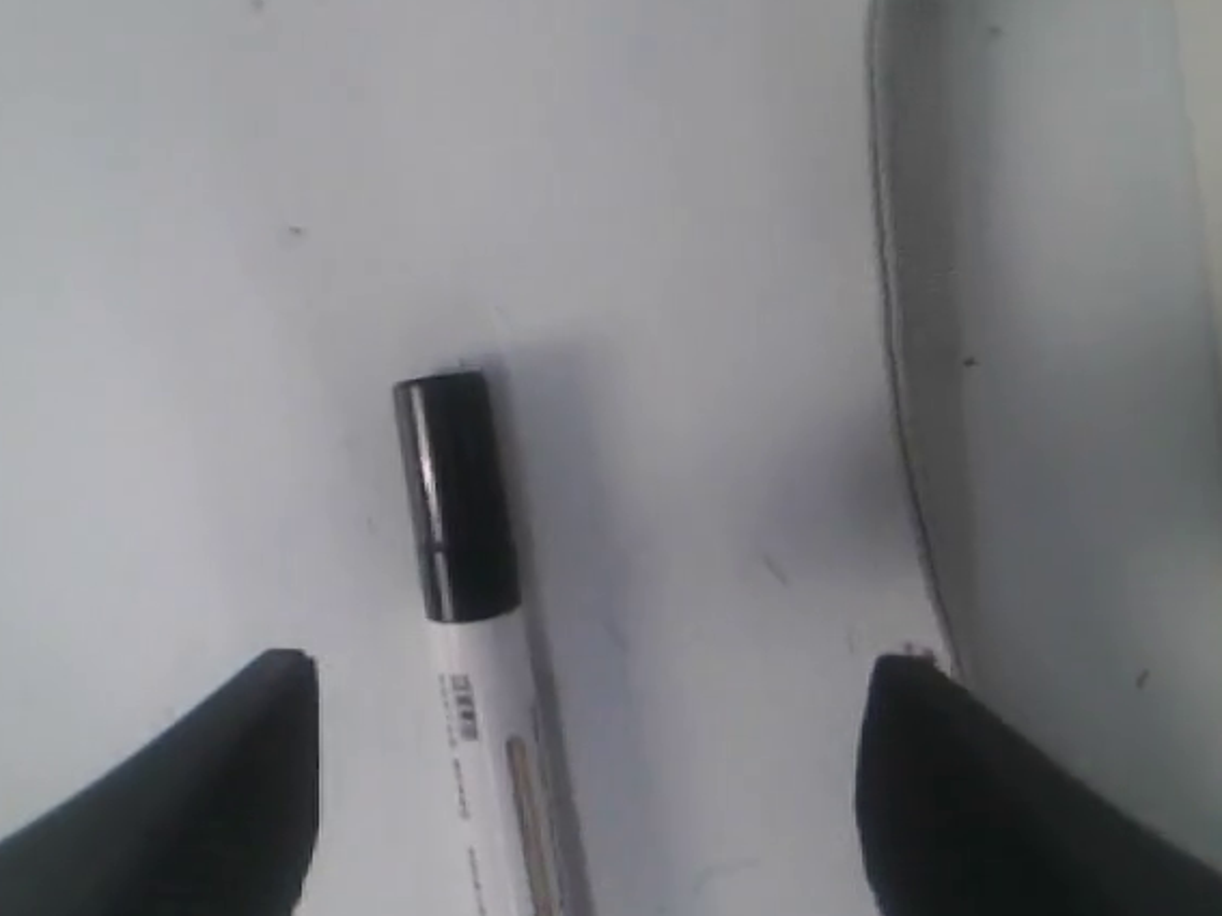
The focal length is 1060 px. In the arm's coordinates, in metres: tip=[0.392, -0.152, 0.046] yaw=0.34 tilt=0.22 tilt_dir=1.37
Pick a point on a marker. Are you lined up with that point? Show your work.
Marker: at (483, 677)
Spot straight below the gripper: (561, 590)
Gap right in the picture ≈ -0.012 m
Gap up in the picture ≈ -0.011 m
Picture right, in the arm's axes = (cos(yaw), sin(yaw)) = (cos(0.34), sin(0.34)) = (0.943, 0.333)
Picture up, in the arm's axes = (-sin(yaw), cos(yaw)) = (-0.333, 0.943)
Move = gap right × picture right + gap up × picture up = -0.012 × (0.943, 0.333) + (-0.011) × (-0.333, 0.943) = (-0.008, -0.014) m
Target = tip + move = (0.392, -0.152) + (-0.008, -0.014) = (0.384, -0.166) m
Distance to move = √((-0.008)² + (-0.014)²) = 0.016 m
Lined up (within 0.02 m)? 0.016 < 0.02, so yes
